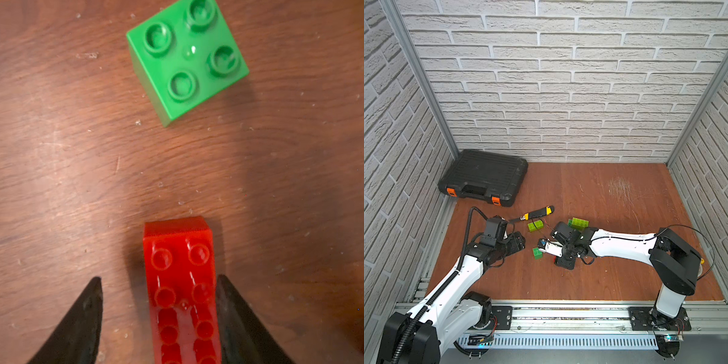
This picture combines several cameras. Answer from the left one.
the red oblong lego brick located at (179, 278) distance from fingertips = 0.8 centimetres
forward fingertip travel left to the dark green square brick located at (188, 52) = 2.2 centimetres
